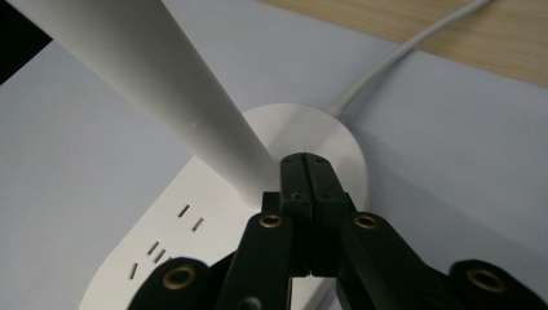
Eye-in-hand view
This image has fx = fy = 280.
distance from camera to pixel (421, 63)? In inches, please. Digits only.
6.9
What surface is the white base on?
a plain, pale flat surface
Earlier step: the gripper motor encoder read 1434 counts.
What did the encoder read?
1434 counts
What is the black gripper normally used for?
grasping and holding objects
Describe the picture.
A black gripper is in front of a white rounded base with a thick white pole rising from it and a white cable running from its back.
